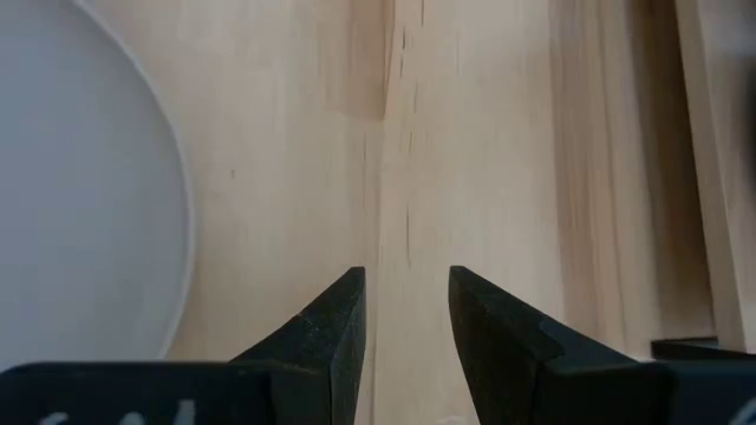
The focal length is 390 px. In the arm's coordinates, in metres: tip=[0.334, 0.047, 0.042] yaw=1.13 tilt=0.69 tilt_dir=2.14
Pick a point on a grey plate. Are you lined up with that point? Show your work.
Grey plate: pixel (83, 201)
Spot straight below the gripper: (346, 285)
Gap right in the picture ≈ -0.096 m
Gap up in the picture ≈ 0.027 m
Picture right, in the arm's axes = (cos(yaw), sin(yaw)) = (cos(1.13), sin(1.13)) = (0.427, 0.904)
Picture up, in the arm's axes = (-sin(yaw), cos(yaw)) = (-0.904, 0.427)
Move = gap right × picture right + gap up × picture up = -0.096 × (0.427, 0.904) + 0.027 × (-0.904, 0.427) = (-0.065, -0.075) m
New position = tip + move = (0.334, 0.047) + (-0.065, -0.075) = (0.269, -0.028) m
Length of the move = √((-0.065)² + (-0.075)²) = 0.099 m
Lined up (within 0.02 m)? 0.099 ≥ 0.02, so no
